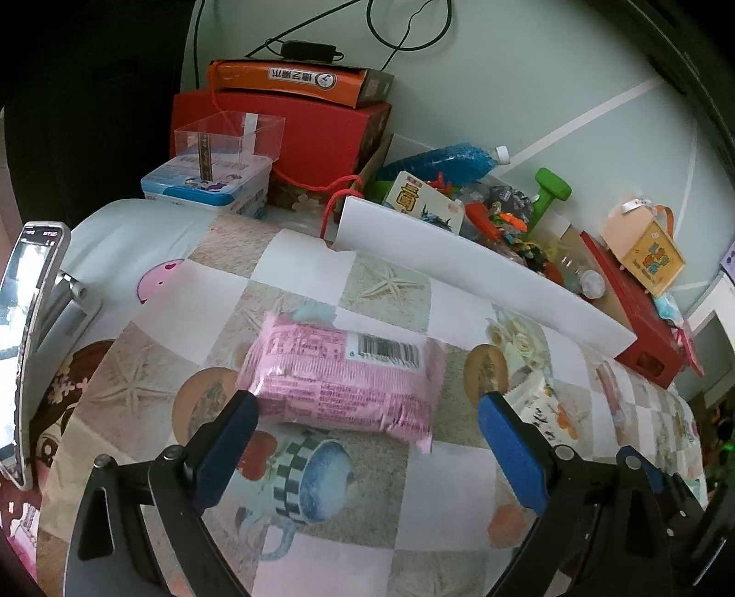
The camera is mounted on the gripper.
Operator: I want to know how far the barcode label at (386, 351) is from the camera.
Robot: 135 mm
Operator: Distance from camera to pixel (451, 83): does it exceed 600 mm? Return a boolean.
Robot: False
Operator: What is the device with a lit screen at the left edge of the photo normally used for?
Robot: Making calls and using apps
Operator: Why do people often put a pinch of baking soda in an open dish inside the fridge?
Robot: It helps absorb unpleasant smells.
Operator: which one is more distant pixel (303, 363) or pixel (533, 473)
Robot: Pixel (303, 363)
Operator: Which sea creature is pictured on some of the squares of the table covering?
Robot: Starfish are pictured on some of the squares.
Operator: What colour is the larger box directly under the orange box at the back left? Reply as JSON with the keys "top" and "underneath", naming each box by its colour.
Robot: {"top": "orange box", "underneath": "red box"}
